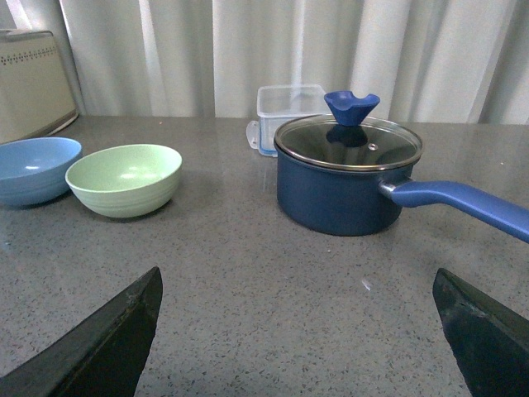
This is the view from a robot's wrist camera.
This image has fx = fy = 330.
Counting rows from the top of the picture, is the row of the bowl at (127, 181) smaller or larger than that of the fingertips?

smaller

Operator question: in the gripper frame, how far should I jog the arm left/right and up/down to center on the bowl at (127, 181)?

left 0.204m, then down 0.138m

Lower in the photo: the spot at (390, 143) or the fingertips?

the fingertips

